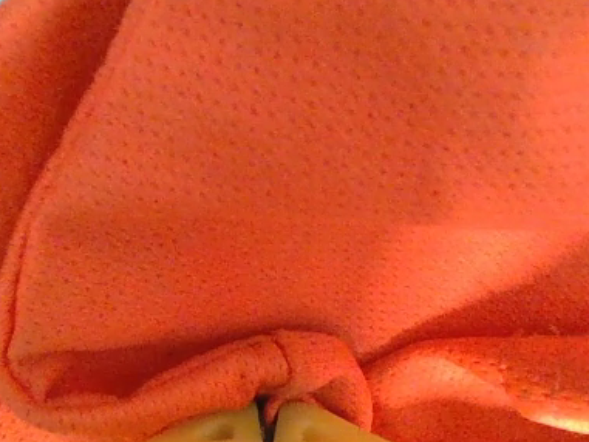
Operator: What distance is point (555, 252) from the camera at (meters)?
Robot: 0.092
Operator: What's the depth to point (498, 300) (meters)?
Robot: 0.095
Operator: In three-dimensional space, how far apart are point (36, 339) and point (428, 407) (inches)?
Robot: 2.5
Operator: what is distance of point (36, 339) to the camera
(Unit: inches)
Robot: 3.2
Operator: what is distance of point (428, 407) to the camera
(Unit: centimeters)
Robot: 10.3
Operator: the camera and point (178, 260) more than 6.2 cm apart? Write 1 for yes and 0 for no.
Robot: 1
